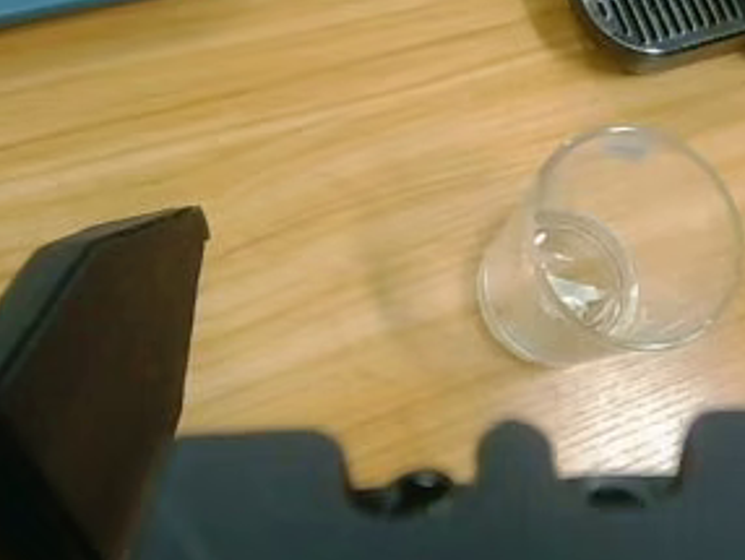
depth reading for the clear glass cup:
12.6 inches
